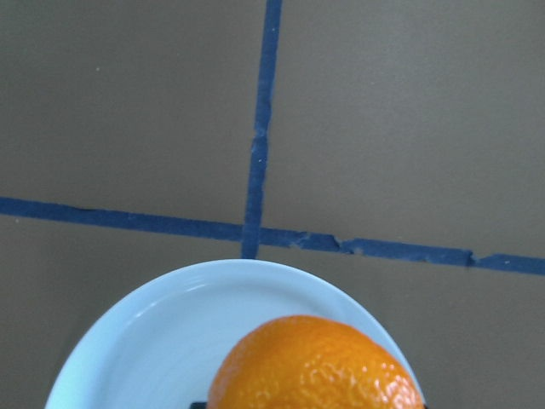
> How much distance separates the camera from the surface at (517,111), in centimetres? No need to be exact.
24 cm.
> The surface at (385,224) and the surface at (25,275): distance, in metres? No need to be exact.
0.21 m.
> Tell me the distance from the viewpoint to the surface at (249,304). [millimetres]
216 mm.
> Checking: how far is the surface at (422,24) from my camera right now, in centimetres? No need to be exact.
25 cm.
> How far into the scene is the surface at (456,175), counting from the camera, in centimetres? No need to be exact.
24 cm.
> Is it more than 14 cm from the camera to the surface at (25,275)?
Yes.
